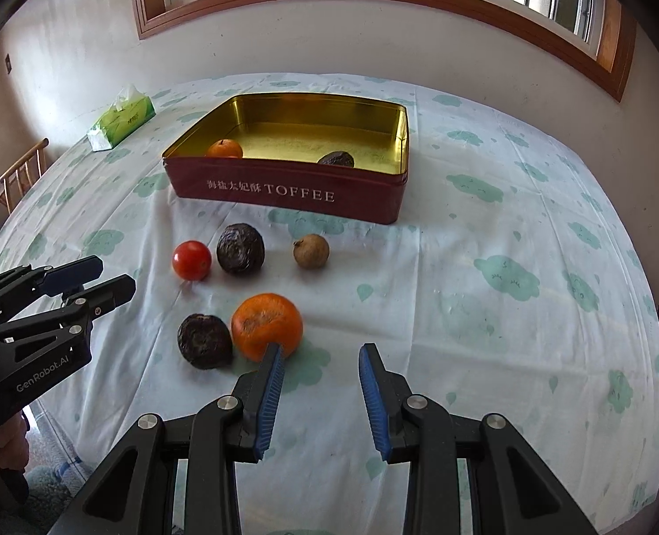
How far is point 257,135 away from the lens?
329 millimetres

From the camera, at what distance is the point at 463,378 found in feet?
0.501

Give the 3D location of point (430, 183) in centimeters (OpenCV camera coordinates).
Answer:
(10.9, -9.1, 27.0)

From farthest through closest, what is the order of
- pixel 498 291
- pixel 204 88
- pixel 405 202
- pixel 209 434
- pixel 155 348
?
pixel 204 88 → pixel 405 202 → pixel 498 291 → pixel 155 348 → pixel 209 434

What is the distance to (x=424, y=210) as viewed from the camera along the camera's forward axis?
0.243 m

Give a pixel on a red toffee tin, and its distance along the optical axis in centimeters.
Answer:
(287, 194), 22.7 centimeters

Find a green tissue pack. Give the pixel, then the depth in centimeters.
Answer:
(122, 119), 35.5 centimeters

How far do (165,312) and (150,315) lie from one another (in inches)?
0.56

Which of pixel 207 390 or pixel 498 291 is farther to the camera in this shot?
pixel 498 291

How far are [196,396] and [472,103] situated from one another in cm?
67.6

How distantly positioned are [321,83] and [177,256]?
49.2 centimetres

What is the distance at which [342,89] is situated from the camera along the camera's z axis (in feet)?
1.475

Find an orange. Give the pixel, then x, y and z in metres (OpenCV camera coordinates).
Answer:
[266, 326], at (-0.034, 0.032, 0.142)

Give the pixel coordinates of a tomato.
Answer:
(191, 260)

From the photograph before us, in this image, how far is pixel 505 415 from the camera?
135 mm

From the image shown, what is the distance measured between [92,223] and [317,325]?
309 mm

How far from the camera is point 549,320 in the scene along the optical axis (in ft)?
0.576

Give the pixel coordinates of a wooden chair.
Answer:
(18, 172)

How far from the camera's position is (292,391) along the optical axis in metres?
0.150

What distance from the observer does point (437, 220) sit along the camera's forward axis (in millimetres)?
236

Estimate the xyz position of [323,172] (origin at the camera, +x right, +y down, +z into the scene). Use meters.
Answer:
(-0.004, -0.073, 0.202)

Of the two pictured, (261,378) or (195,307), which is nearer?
(261,378)

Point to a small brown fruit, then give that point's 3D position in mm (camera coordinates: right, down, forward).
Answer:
(310, 251), at (-13, -11, 187)
